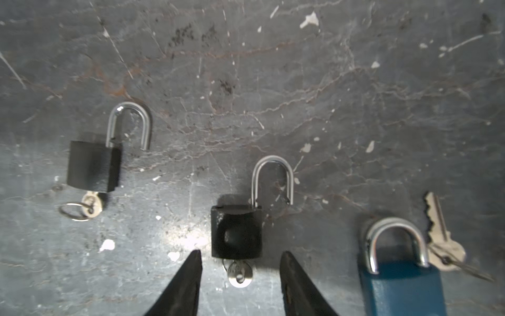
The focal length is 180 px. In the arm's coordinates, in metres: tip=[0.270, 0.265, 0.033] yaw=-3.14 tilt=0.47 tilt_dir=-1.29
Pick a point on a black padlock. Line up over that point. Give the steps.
Black padlock: at (235, 221)
Going straight down, the gripper lands at: (241, 249)
Offset right in the image ≈ -0.004 m
Offset up in the image ≈ 0.016 m
Image right, in the arm's axes = (cos(yaw), sin(yaw)) = (cos(-3.14), sin(-3.14)) = (-1.000, -0.002)
Image up, in the arm's axes = (-sin(yaw), cos(yaw)) = (0.002, -1.000)
Move = offset right × image right + offset up × image up = -0.004 × (-1.000, -0.002) + 0.016 × (0.002, -1.000) = (0.004, -0.016) m
Target = tip + move = (0.270, 0.265) + (0.004, -0.016) = (0.274, 0.249) m
Length of the move = √(0.004² + (-0.016)²) = 0.016 m
Lined up to begin with (within 0.02 m)? 0.016 < 0.02, so yes
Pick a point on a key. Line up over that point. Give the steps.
Key: at (442, 247)
Going straight down, the gripper lands at: (241, 249)
Offset right in the image ≈ 0.116 m
Offset up in the image ≈ 0.002 m
Image right, in the arm's axes = (cos(yaw), sin(yaw)) = (cos(-3.14), sin(-3.14)) = (-1.000, -0.002)
Image up, in the arm's axes = (-sin(yaw), cos(yaw)) = (0.002, -1.000)
Move = offset right × image right + offset up × image up = 0.116 × (-1.000, -0.002) + 0.002 × (0.002, -1.000) = (-0.116, -0.002) m
Target = tip + move = (0.270, 0.265) + (-0.116, -0.002) = (0.154, 0.263) m
Length of the move = √((-0.116)² + (-0.002)²) = 0.116 m
Lined up to begin with (within 0.02 m)? 0.116 ≥ 0.02, so no
